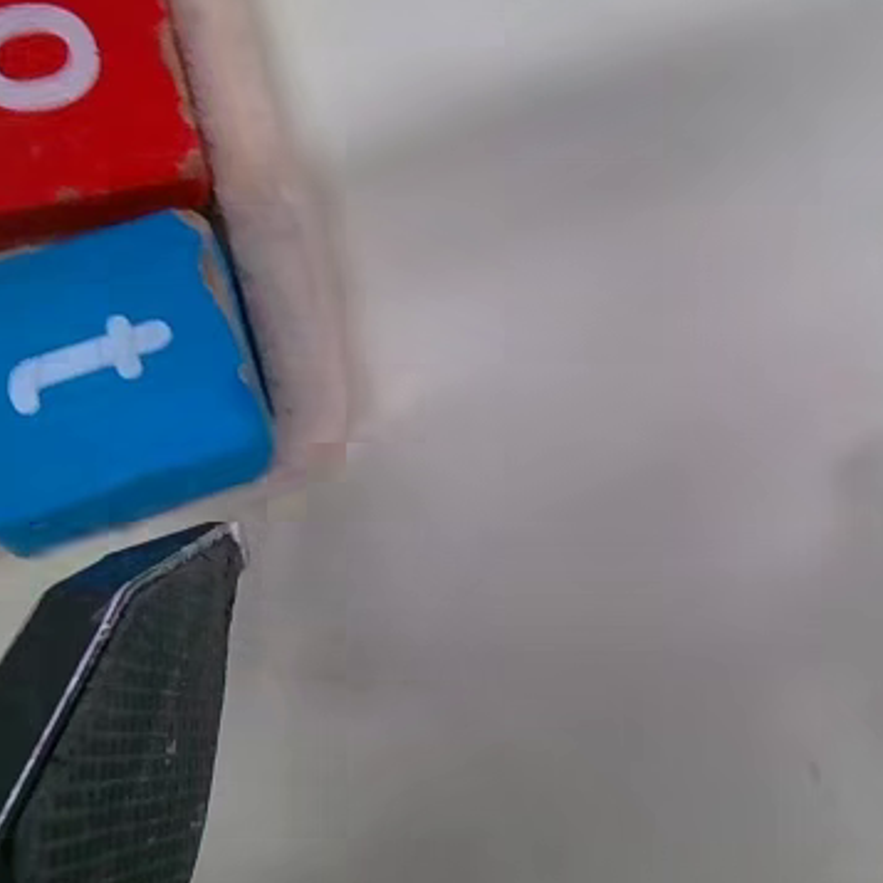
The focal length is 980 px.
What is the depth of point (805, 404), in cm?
12.0
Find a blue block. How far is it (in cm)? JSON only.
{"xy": [105, 394], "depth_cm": 10.2}
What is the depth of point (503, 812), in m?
0.11
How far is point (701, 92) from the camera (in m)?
0.13
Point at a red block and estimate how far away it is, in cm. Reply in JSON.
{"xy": [40, 87], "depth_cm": 11.0}
